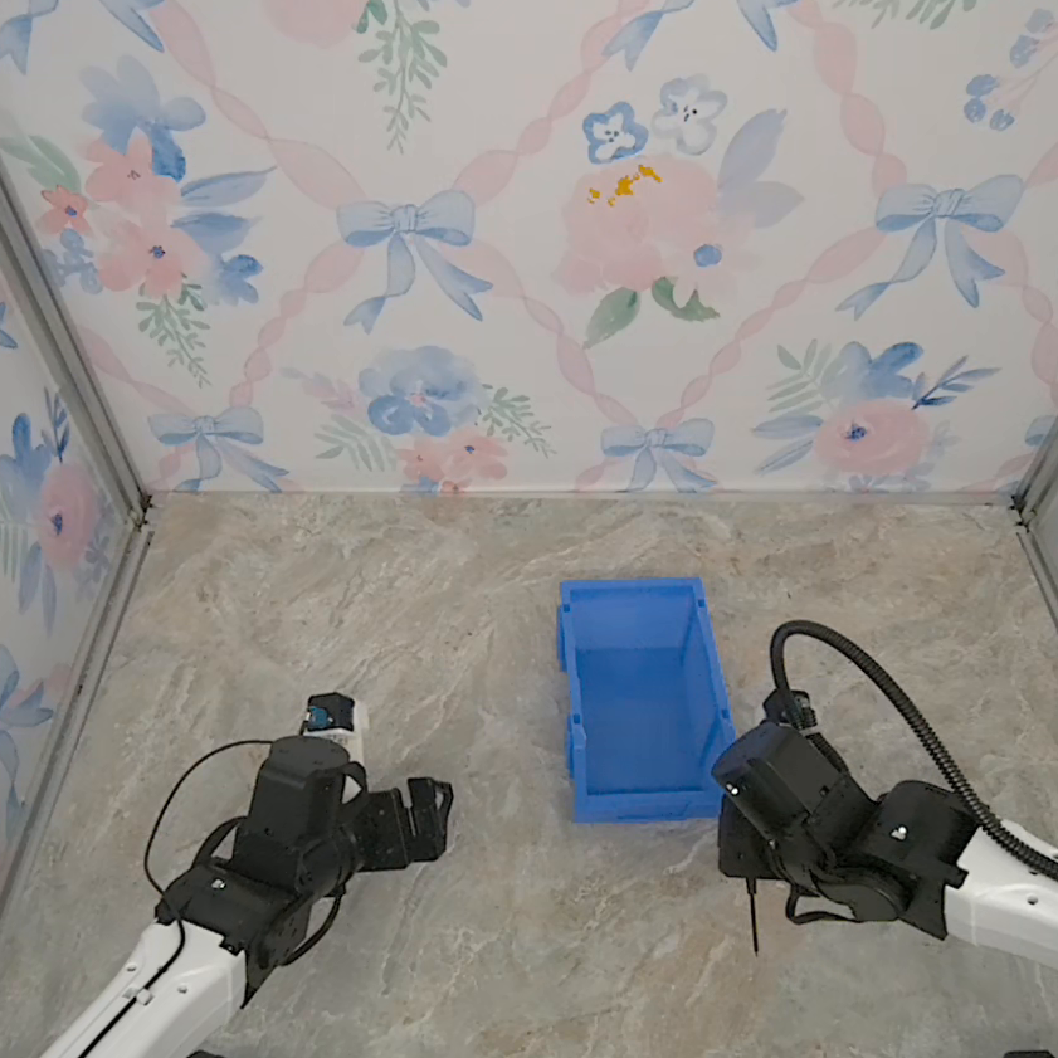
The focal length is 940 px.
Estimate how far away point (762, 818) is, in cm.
63.5
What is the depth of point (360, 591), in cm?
113.2
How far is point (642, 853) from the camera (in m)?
0.927
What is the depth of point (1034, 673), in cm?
105.5
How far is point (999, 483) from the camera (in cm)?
125.0
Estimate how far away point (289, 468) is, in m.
1.238
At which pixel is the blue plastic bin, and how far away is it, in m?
(647, 710), 1.047 m
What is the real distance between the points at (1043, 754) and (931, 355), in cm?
46.8
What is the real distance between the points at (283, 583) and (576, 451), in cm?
40.4
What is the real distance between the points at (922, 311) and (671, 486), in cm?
36.6
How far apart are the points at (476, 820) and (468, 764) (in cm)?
6.5
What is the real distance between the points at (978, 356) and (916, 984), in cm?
69.9
